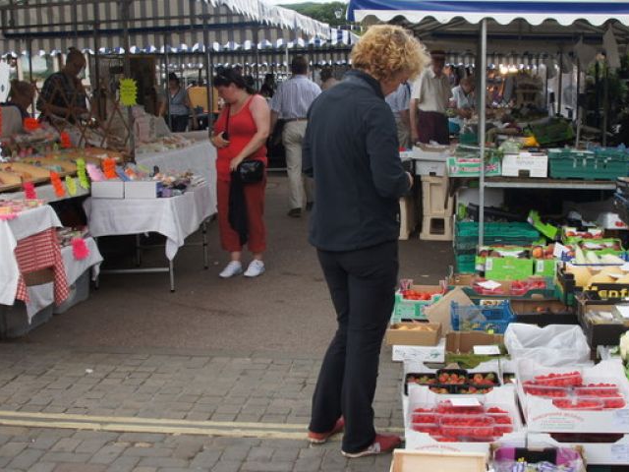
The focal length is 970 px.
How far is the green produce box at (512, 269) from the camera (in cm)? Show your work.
Edge pixels: (485, 269), (534, 269)
Physical size ≈ 33.0 cm
Size in the image = 534 - 485 = 49 px
Distance from the camera = focal length · physical size / size in the image = 970 · 33.0 / 49 = 653.3 cm
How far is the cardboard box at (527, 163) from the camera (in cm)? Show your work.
Edge pixels: (500, 163), (548, 165)
Physical size ≈ 38.5 cm
Size in the image = √((548 - 500)² + (165 - 163)²) = 48 px
Distance from the camera = focal length · physical size / size in the image = 970 · 38.5 / 48 = 778.0 cm
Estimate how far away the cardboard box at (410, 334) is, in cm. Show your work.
Edge pixels: (385, 334), (441, 333)
Physical size ≈ 28.0 cm
Size in the image = √((441 - 385)² + (334 - 333)²) = 56 px
Distance from the camera = focal length · physical size / size in the image = 970 · 28.0 / 56 = 485.0 cm
